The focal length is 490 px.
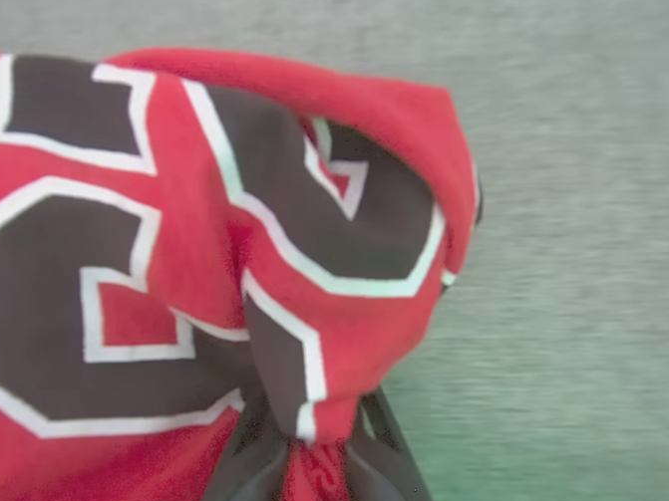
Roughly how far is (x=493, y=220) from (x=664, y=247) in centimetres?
4.2

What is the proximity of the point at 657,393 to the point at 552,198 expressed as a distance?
52 mm

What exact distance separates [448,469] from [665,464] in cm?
4.9

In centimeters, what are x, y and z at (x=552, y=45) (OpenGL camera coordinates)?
(6.0, 5.6, -14.4)

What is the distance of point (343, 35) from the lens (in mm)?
143

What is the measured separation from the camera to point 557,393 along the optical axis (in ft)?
0.383

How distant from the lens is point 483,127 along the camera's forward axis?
0.135 m

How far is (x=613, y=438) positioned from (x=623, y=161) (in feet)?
0.228

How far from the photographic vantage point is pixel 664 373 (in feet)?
0.388

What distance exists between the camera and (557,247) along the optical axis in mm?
126

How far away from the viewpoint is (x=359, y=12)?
14.5 centimetres

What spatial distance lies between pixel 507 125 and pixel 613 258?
0.140ft

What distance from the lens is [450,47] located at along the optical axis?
143 mm

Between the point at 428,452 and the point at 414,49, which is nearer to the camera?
the point at 428,452

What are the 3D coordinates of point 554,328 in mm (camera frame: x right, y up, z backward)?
(53, -19, -121)

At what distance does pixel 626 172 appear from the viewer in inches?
5.23

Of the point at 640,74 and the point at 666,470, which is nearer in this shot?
the point at 666,470

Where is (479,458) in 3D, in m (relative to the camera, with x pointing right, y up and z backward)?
(0.033, -0.048, -0.113)

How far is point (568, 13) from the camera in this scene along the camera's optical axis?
0.147 meters

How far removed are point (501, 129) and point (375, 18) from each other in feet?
0.156
